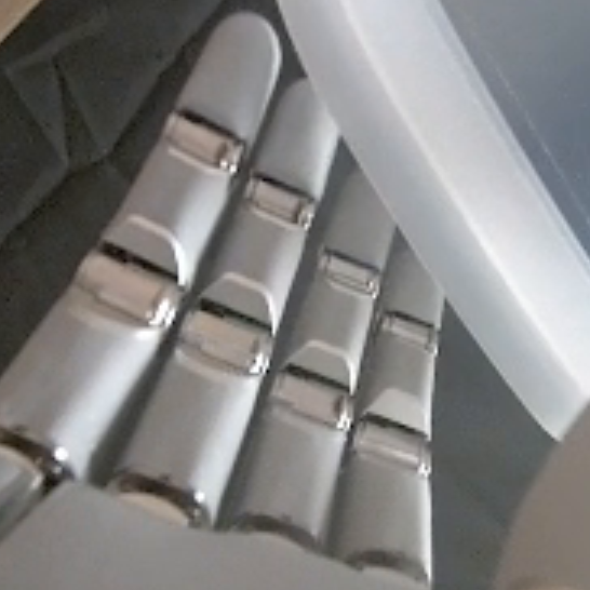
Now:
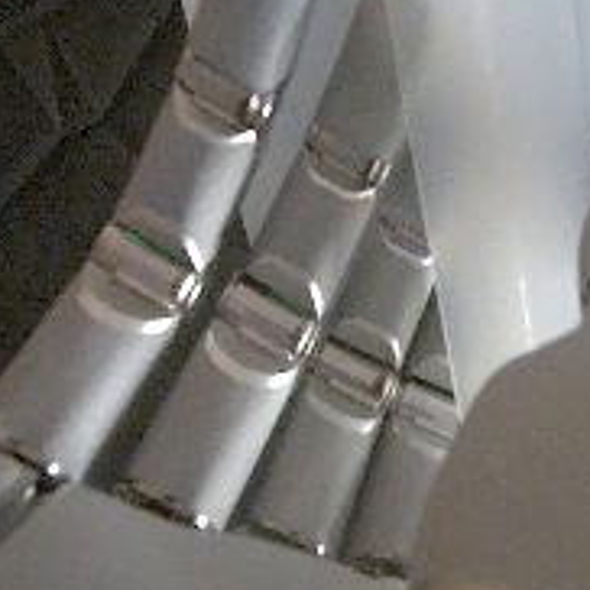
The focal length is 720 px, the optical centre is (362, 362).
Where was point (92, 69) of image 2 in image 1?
[98, 111]
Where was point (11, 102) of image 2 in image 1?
[20, 136]
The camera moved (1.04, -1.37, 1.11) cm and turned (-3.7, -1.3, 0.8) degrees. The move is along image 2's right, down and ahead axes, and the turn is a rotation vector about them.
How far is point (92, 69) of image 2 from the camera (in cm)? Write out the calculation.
In image 1: (98, 111)
Lens distortion: small, but non-square pixels can throw off triangulation
Estimated depth ≈ 57.0 cm
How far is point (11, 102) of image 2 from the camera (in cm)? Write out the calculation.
In image 1: (20, 136)
Lens distortion: small, but non-square pixels can throw off triangulation
Estimated depth ≈ 57.1 cm
